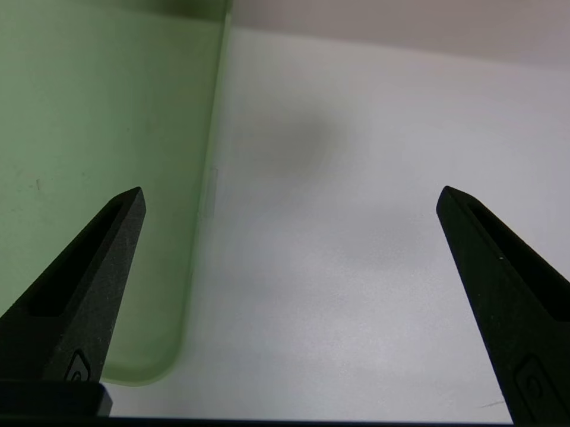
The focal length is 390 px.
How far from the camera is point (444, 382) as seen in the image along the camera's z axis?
0.250 meters

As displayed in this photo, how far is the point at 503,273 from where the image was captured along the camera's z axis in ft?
0.288

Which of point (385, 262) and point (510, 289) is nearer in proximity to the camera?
point (510, 289)

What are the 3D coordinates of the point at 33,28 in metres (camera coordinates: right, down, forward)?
(-0.155, -0.114, 0.225)

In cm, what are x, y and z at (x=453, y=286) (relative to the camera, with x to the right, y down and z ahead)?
(10.4, 4.6, 24.6)

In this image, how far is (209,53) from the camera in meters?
0.231

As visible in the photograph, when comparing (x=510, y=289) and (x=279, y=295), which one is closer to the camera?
(x=510, y=289)

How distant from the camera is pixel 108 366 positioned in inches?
9.51

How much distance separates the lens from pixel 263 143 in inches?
9.33

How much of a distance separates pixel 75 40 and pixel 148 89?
0.178ft

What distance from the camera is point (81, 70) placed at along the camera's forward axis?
0.747ft

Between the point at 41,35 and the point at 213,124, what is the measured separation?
12.0cm

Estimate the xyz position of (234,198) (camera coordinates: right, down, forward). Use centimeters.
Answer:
(-3.2, -0.9, 23.8)

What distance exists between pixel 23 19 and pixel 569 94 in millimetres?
334

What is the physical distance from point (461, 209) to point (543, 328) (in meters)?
0.041

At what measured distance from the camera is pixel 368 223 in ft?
0.794

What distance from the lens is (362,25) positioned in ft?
0.771

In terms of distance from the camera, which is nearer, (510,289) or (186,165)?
(510,289)

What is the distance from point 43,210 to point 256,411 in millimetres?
188

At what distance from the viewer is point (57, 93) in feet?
0.748

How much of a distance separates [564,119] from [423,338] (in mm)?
158
